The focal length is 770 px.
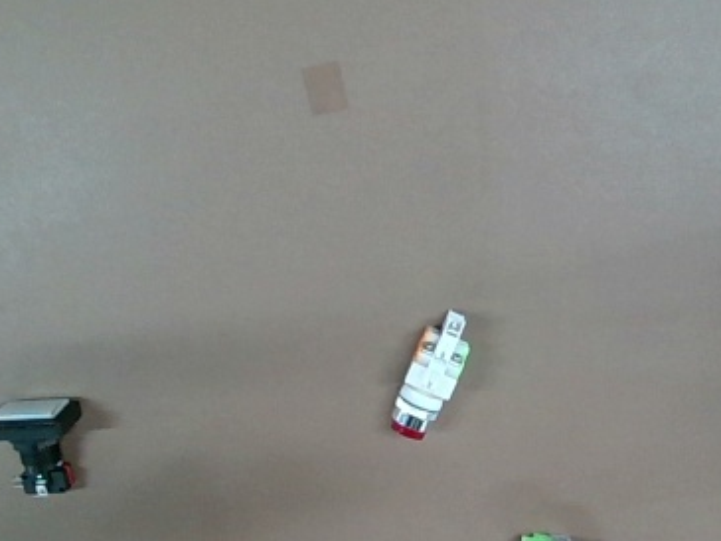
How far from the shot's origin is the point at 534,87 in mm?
472

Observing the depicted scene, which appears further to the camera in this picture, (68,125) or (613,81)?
(68,125)

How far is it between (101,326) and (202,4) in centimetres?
21.0

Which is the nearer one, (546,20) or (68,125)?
(546,20)

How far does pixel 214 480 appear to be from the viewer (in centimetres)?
51.6

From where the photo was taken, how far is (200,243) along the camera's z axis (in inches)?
19.71

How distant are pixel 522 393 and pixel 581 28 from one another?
0.232 metres

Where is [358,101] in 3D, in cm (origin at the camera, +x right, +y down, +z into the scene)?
(0.0, -10.3, 48.3)

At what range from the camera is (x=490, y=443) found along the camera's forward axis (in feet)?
1.628

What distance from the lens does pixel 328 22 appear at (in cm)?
48.0

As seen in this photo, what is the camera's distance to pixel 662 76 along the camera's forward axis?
46.4 centimetres

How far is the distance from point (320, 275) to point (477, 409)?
0.439 ft

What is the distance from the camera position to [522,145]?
476mm

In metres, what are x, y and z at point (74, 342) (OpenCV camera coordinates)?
(-0.183, 0.048, 0.515)

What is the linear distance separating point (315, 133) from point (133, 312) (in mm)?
164

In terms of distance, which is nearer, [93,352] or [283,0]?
[283,0]

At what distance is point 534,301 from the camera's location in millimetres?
485

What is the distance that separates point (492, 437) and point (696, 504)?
0.148m

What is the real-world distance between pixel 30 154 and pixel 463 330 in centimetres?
29.1

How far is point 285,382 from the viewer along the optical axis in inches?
19.87

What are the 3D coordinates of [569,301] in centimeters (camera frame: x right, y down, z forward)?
(13.5, 2.0, 48.3)
